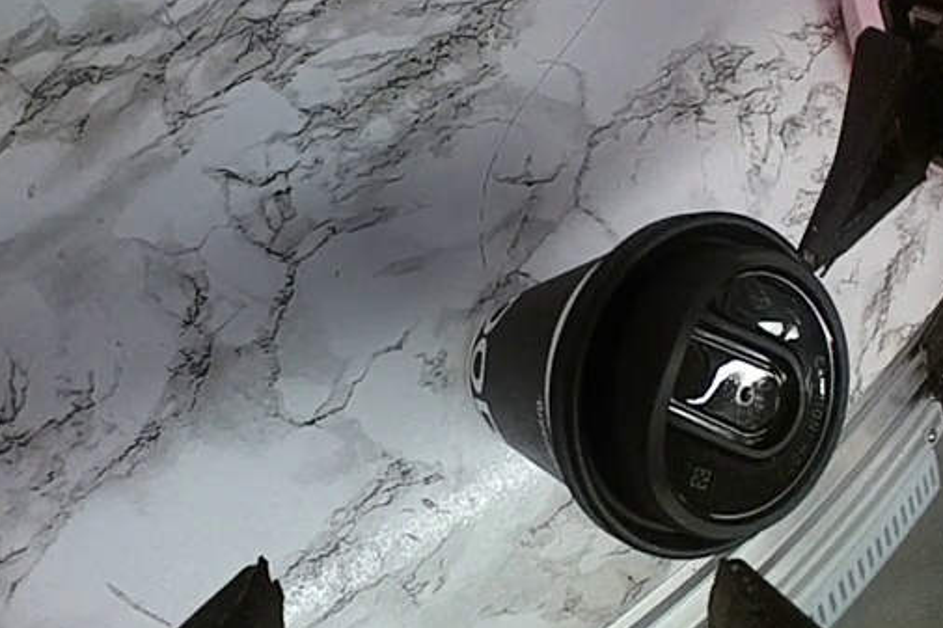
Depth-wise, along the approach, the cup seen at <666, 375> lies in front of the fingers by 4.0 cm.
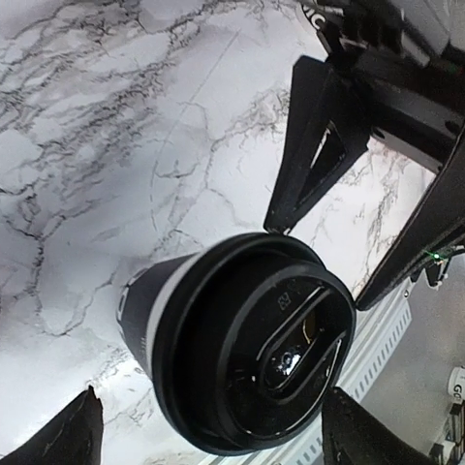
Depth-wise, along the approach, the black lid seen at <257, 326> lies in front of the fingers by 1.9 cm.
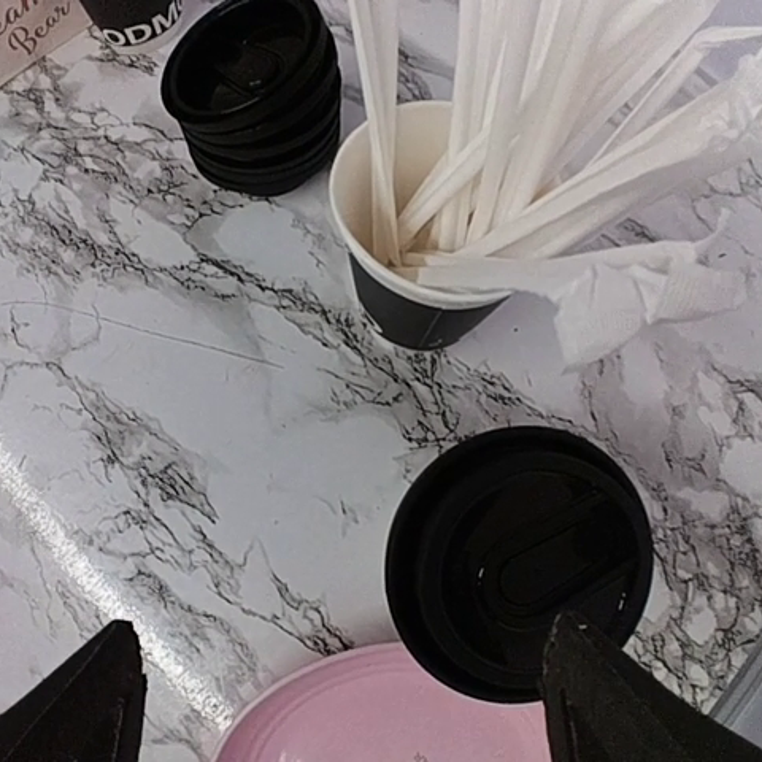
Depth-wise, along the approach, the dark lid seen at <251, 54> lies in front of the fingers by 23.5 cm.
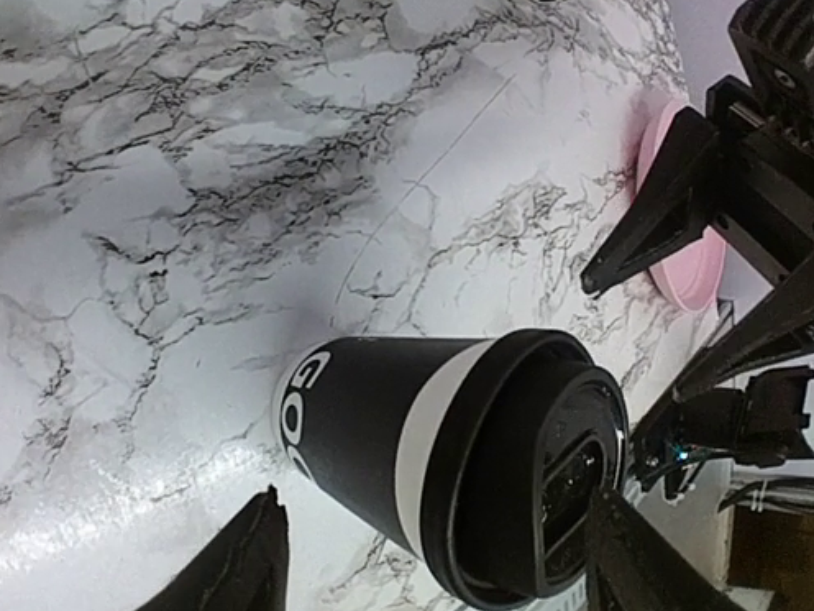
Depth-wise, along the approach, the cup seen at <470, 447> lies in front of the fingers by 3.4 cm.
